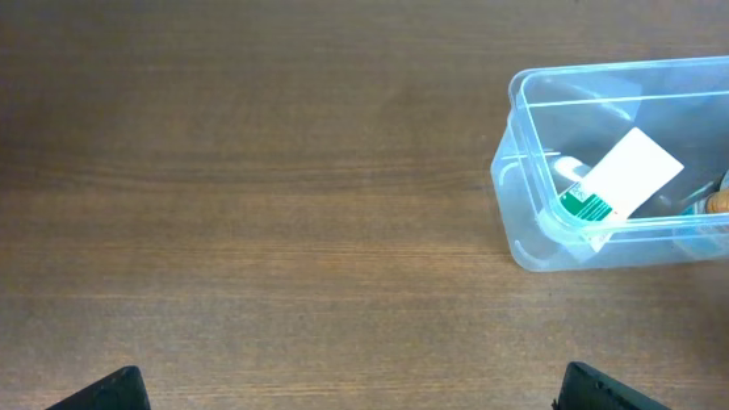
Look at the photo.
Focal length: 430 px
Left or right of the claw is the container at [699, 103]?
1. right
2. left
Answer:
1
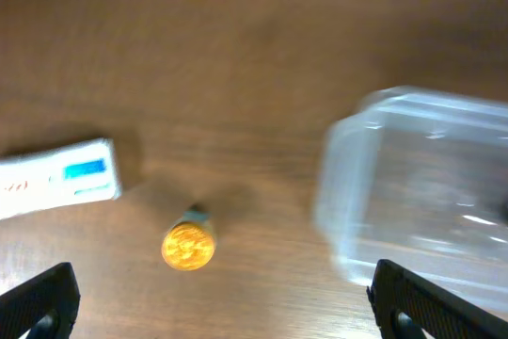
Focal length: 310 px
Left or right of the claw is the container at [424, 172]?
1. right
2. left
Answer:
1
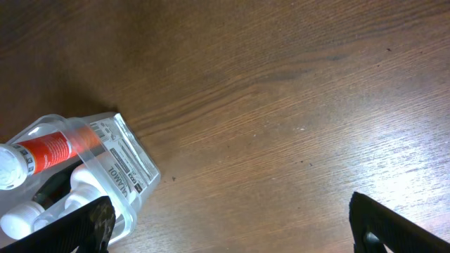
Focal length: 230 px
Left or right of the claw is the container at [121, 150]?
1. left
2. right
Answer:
1
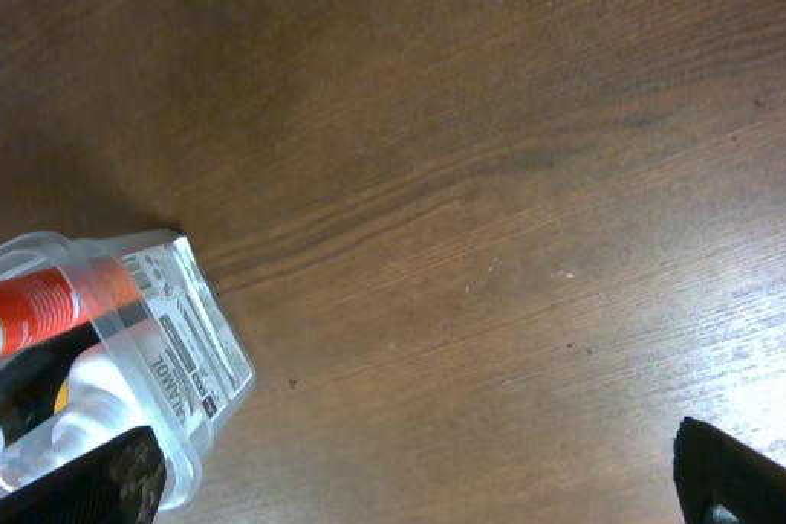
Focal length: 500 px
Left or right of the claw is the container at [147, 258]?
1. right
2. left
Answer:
2
